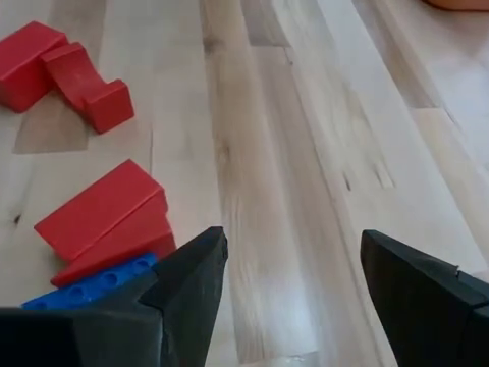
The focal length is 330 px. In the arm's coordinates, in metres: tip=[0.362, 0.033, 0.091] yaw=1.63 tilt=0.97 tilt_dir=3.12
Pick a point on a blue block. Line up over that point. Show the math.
Blue block: at (73, 296)
Spot straight below the gripper: (265, 315)
Gap right in the image ≈ -0.096 m
Gap up in the image ≈ 0.001 m
Image right, in the arm's axes = (cos(yaw), sin(yaw)) = (cos(1.63), sin(1.63)) = (-0.059, 0.998)
Image up, in the arm's axes = (-sin(yaw), cos(yaw)) = (-0.998, -0.059)
Move = gap right * image right + gap up * image up = -0.096 * (-0.059, 0.998) + 0.001 * (-0.998, -0.059) = (0.005, -0.096) m
Goal = tip + move = (0.362, 0.033) + (0.005, -0.096) = (0.367, -0.063) m
Distance to move = sqrt(0.005^2 + (-0.096)^2) = 0.096 m
Lined up before moving (within 0.02 m)? 0.096 >= 0.02, so no
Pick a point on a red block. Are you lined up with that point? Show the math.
Red block: at (6, 70)
Spot straight below the gripper: (265, 315)
Gap right in the image ≈ -0.176 m
Gap up in the image ≈ 0.139 m
Image right, in the arm's axes = (cos(yaw), sin(yaw)) = (cos(1.63), sin(1.63)) = (-0.059, 0.998)
Image up, in the arm's axes = (-sin(yaw), cos(yaw)) = (-0.998, -0.059)
Move = gap right * image right + gap up * image up = -0.176 * (-0.059, 0.998) + 0.139 * (-0.998, -0.059) = (-0.128, -0.184) m
Goal = tip + move = (0.362, 0.033) + (-0.128, -0.184) = (0.234, -0.151) m
Distance to move = sqrt((-0.128)^2 + (-0.184)^2) = 0.224 m
Lined up (within 0.02 m)? 0.224 >= 0.02, so no
